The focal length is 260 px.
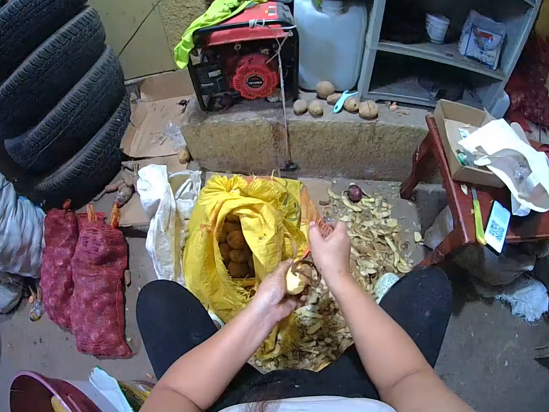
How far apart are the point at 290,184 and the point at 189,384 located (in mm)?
623

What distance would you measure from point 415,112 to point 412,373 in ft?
2.86

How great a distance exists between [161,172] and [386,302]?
74.0cm

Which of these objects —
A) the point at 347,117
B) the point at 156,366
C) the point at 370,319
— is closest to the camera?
the point at 370,319

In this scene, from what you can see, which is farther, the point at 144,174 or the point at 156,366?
the point at 144,174

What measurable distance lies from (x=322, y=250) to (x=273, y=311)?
4.88 inches

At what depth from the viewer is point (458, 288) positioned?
0.75 m

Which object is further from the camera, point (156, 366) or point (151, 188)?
point (151, 188)

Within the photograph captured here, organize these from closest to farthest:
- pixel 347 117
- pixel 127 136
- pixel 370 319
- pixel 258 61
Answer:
1. pixel 370 319
2. pixel 258 61
3. pixel 347 117
4. pixel 127 136

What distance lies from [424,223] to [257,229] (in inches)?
32.38

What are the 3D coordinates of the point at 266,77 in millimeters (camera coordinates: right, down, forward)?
(-33, -425, 790)

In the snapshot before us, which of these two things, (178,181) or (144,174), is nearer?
(144,174)

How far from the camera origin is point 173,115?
119.0 cm

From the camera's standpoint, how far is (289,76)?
2.717ft

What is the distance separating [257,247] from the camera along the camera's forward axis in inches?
19.06

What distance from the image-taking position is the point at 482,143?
0.57 meters

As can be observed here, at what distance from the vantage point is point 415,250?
0.91 metres

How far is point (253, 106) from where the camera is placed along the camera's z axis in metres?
0.90

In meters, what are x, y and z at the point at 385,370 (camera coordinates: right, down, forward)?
(0.154, 0.239, 0.293)

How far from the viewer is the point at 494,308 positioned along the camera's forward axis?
716mm

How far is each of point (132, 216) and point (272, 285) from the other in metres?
0.86

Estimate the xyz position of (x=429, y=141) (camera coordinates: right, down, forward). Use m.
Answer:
(0.537, -0.225, 0.769)

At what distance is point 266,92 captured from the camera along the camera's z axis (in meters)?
0.84
